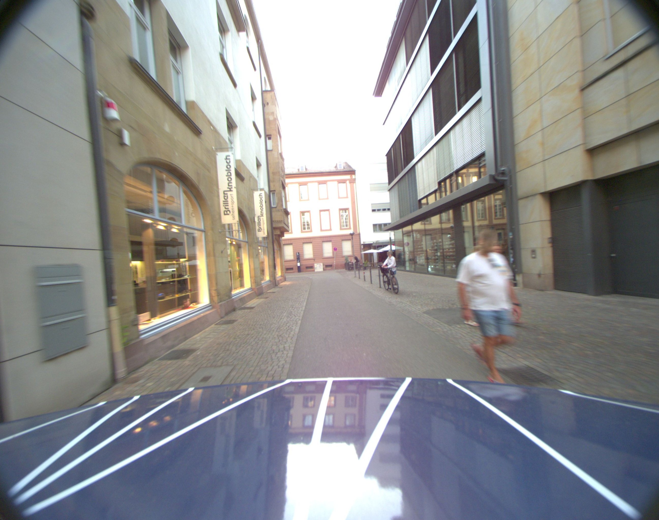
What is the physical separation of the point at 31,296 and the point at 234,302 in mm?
6016

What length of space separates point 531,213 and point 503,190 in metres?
1.50

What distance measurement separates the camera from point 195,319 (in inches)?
223

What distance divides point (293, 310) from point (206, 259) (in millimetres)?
3094

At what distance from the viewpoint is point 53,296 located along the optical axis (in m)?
2.43

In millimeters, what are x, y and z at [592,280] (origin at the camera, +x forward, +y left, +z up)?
(6125, -6935, -472)

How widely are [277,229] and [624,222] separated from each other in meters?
14.8

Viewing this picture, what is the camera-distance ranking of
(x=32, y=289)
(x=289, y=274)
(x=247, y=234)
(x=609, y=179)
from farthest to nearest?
1. (x=289, y=274)
2. (x=247, y=234)
3. (x=609, y=179)
4. (x=32, y=289)

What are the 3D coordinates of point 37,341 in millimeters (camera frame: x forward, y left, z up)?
(2257, 2864, -772)

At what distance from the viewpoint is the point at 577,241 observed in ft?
21.5

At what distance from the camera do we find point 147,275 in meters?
4.66

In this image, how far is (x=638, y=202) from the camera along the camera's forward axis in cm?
548

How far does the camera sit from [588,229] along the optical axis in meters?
6.13

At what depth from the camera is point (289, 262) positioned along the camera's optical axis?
32043mm

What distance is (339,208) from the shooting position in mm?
32092

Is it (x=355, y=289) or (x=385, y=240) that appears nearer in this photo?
(x=355, y=289)

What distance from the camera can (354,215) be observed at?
32364mm

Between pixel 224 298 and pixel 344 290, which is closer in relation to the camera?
pixel 224 298

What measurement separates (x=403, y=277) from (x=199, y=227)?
42.8ft

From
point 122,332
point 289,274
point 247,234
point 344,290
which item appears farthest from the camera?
point 289,274

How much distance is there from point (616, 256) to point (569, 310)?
196 cm

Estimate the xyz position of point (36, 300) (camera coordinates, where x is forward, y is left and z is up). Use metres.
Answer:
(2.28, 2.90, -0.37)

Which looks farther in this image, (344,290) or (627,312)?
(344,290)
